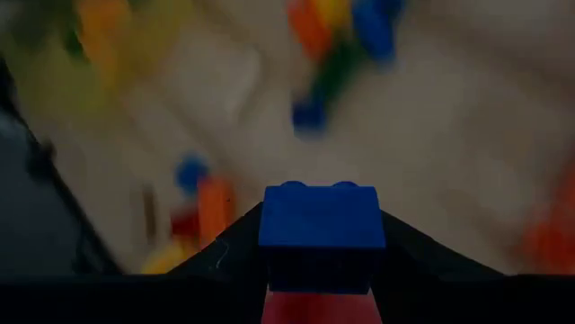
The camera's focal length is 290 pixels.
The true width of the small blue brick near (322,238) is 1.3 inches.
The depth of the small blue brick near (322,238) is 3.0 inches.
